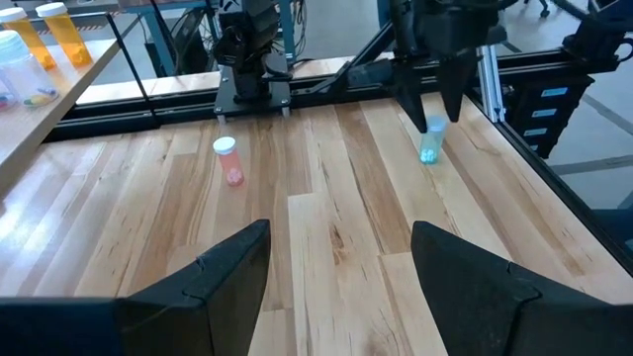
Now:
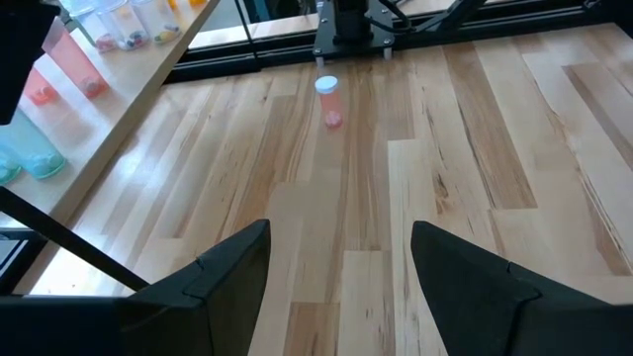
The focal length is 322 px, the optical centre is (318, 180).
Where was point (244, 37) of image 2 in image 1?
[140, 94]
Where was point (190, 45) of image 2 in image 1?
[78, 100]
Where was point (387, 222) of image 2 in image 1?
[289, 279]
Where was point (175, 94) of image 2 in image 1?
[58, 153]
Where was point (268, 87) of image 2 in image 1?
[168, 145]
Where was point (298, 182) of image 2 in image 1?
[199, 245]
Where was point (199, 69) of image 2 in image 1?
[88, 127]
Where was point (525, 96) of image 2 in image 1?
[403, 150]
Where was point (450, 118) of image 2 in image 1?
[343, 172]
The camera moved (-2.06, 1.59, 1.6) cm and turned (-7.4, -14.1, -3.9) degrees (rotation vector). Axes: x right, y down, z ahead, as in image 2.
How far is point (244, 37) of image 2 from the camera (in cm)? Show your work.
In image 1: (140, 94)
Lens distortion: small
Without the rotation = (140, 94) rotated by (7.4, 14.1, 3.9) degrees = (235, 49)
Parallax in y = 49 − 37 = 12 px
Pixels from centre = 49 − 180 = -131 px
Depth = (focal length × move down − pixels from centre × move ahead) / parallax = (322 × 1.59 − (-131) × 1.6) / 12 = (511.98 − (-209.6)) / 12 = 721.58 / 12 = 60.1 cm
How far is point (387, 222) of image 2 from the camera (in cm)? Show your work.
In image 1: (289, 279)
Lens distortion: small
Without the rotation = (289, 279) rotated by (7.4, 14.1, 3.9) degrees = (363, 236)
Parallax in x = 363 − 387 = -24 px
Pixels from centre = 363 − 318 = 45 px
Depth = (focal length × move right − pixels from centre × move ahead) / parallax = (322 × (-2.06) − 45 × 1.6) / (-24) = (-663.32 − 72) / (-24) = -735.32 / (-24) = 30.6 cm
